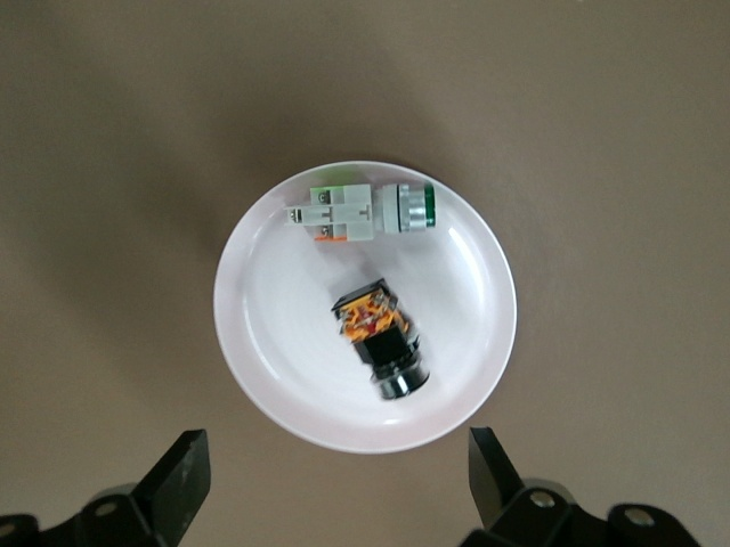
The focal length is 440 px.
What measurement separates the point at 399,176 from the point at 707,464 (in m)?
0.270

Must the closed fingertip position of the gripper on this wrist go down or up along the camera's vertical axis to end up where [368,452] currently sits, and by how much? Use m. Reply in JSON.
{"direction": "down", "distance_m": 0.056}

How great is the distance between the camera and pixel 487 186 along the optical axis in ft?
0.854

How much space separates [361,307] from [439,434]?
0.099m

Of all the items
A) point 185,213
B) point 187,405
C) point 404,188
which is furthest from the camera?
point 187,405

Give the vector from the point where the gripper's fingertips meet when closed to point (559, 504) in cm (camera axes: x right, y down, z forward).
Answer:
(5.5, -0.7, -6.3)

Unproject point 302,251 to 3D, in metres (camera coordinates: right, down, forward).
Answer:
(-0.041, -0.015, 0.277)

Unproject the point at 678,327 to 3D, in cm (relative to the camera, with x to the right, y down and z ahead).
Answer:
(18.8, 3.2, 26.5)

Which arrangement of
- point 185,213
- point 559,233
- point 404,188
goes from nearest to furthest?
1. point 404,188
2. point 559,233
3. point 185,213

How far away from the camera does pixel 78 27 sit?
0.267m

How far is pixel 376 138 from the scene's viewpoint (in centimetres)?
26.2

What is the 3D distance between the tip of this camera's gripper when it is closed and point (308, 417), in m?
0.142

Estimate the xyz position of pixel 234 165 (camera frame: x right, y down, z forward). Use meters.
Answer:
(-0.083, -0.068, 0.275)

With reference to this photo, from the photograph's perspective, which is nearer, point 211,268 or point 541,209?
point 541,209

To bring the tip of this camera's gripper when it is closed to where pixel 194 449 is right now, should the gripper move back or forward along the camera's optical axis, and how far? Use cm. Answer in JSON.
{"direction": "back", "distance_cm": 2.7}

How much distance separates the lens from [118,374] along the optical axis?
0.317 metres

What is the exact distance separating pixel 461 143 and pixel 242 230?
0.460 feet

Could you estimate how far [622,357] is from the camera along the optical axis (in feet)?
0.896

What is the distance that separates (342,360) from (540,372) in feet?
0.418

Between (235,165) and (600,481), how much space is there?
1.036 feet

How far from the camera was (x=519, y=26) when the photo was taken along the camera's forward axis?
0.240 metres

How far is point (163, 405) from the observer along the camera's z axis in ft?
1.045

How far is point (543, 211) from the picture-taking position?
260mm

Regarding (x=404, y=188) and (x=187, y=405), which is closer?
(x=404, y=188)

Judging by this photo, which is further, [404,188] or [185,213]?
[185,213]

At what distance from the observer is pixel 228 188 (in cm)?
27.9

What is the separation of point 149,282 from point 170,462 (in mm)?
202
